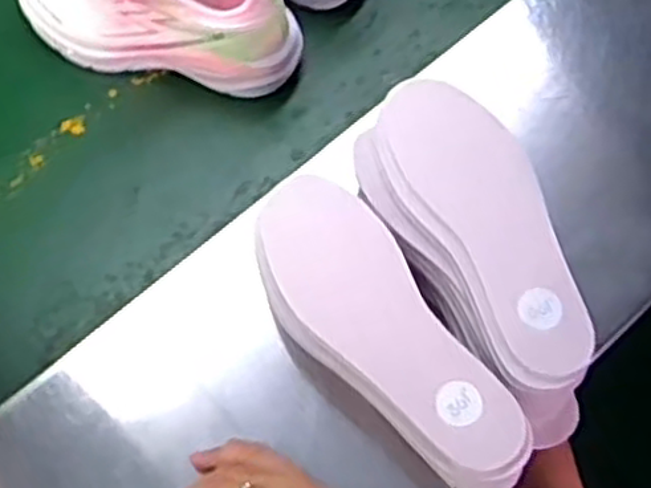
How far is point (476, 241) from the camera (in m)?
0.535
